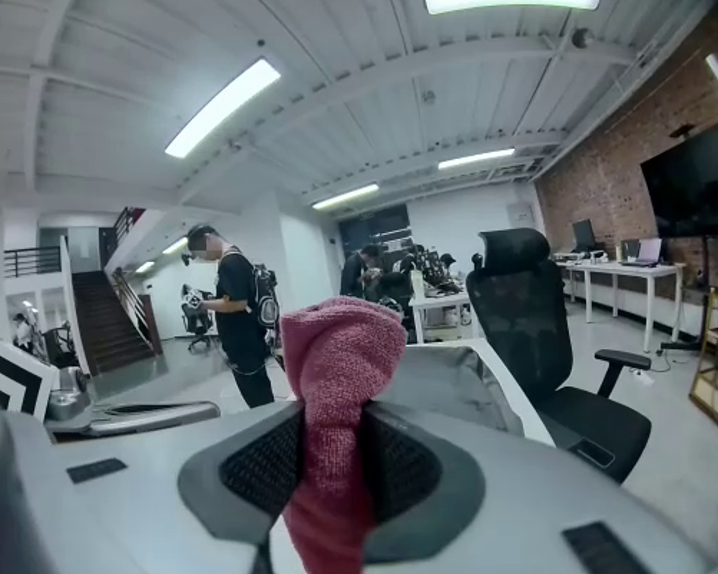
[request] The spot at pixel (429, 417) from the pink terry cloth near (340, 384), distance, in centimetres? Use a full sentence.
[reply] The estimated distance from the pink terry cloth near (340, 384) to the spot at pixel (429, 417) is 3.9cm.
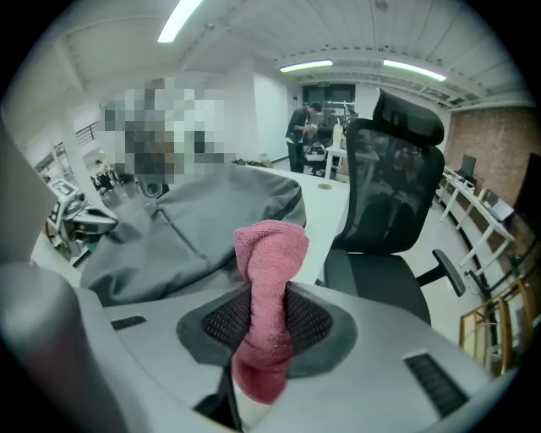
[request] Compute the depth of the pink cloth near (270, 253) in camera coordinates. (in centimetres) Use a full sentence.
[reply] The pink cloth near (270, 253) appears at a camera distance of 9.0cm.
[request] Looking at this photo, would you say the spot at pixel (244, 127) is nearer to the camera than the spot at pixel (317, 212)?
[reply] no
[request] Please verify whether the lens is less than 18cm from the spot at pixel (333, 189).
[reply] no
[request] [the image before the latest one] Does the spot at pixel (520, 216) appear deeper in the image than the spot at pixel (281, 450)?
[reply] yes
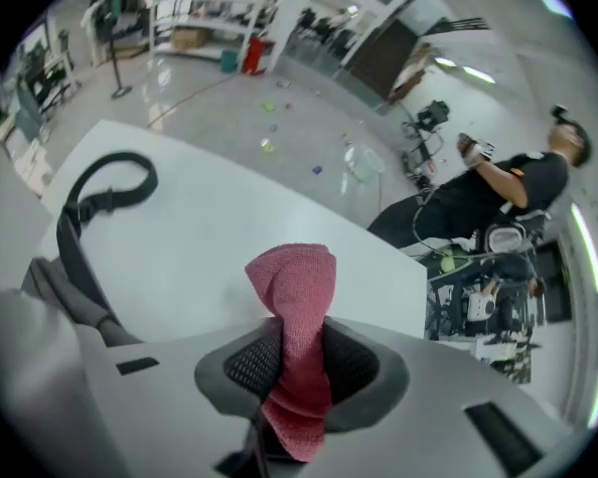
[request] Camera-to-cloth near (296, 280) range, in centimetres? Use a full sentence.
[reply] The cloth near (296, 280) sits 9.3cm from the camera.
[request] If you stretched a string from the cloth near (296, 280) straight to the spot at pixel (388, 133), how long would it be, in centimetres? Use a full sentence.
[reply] From the cloth near (296, 280) to the spot at pixel (388, 133) it is 353.0cm.
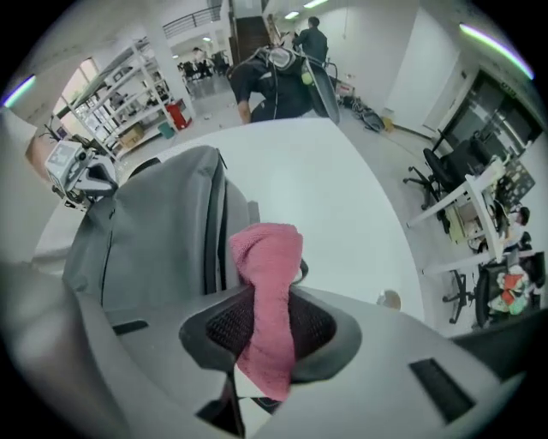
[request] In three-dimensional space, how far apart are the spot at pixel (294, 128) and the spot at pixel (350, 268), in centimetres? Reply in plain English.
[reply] Straight-line distance, the spot at pixel (294, 128) to the spot at pixel (350, 268): 36.7cm.
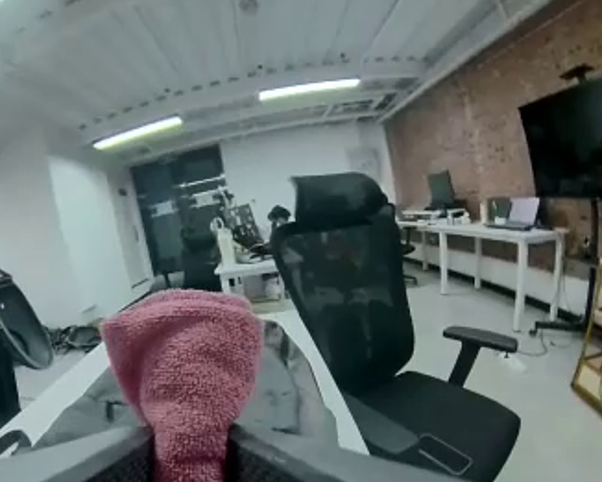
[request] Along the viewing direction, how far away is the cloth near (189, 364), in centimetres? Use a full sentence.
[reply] Measured from the camera, the cloth near (189, 364) is 7.9cm away.
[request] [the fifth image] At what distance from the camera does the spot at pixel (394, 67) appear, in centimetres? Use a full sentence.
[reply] The camera sees the spot at pixel (394, 67) at a depth of 375.0cm.
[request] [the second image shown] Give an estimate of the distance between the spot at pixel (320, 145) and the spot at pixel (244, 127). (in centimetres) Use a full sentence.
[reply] In the real scene, the spot at pixel (320, 145) and the spot at pixel (244, 127) are separated by 198.5cm, point to point.
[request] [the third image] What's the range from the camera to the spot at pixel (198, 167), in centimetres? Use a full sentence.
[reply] The image puts the spot at pixel (198, 167) at a depth of 17.5cm.
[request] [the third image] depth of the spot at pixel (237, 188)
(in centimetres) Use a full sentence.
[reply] Seen from the camera, the spot at pixel (237, 188) lies at a depth of 18.8cm.
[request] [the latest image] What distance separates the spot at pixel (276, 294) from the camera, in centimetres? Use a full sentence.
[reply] The camera sees the spot at pixel (276, 294) at a depth of 296.5cm.
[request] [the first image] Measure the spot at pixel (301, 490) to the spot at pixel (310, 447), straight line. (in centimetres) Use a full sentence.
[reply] The actual distance between the spot at pixel (301, 490) and the spot at pixel (310, 447) is close to 2.6cm.
